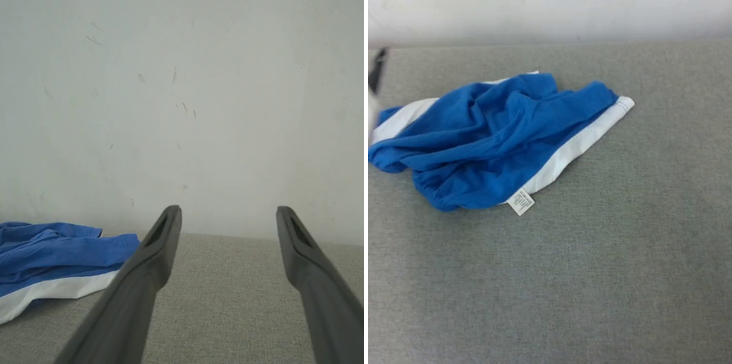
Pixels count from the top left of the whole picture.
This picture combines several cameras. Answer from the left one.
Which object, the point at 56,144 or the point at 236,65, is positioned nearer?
the point at 236,65

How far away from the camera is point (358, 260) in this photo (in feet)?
1.122

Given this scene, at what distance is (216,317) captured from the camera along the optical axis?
267 mm

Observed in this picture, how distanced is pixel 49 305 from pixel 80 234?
11.3 centimetres

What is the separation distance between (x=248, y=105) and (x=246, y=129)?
1.71 inches

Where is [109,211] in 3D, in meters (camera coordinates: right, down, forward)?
(-0.164, 0.068, 0.621)

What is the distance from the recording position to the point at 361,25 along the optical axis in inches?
13.52

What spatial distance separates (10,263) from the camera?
318 mm

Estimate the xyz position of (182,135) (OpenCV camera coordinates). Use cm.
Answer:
(0.2, -9.1, 49.6)

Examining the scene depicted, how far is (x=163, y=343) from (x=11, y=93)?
21.90 inches

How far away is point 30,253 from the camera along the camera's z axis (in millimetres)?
324

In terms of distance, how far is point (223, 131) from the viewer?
1.542 ft

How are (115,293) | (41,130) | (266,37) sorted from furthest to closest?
(41,130)
(266,37)
(115,293)

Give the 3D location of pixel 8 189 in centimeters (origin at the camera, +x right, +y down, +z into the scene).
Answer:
(-41.0, 1.7, 67.3)

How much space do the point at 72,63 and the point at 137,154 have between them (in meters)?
0.201

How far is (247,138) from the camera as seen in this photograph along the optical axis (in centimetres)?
46.3

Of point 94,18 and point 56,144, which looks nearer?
point 94,18

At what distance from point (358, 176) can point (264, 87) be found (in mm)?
249

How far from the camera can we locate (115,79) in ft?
1.598

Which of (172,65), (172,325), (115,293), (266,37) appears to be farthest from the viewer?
(172,65)

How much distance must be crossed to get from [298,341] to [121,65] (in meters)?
0.493

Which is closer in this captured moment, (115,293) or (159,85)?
(115,293)

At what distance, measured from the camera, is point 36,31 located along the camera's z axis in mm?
491
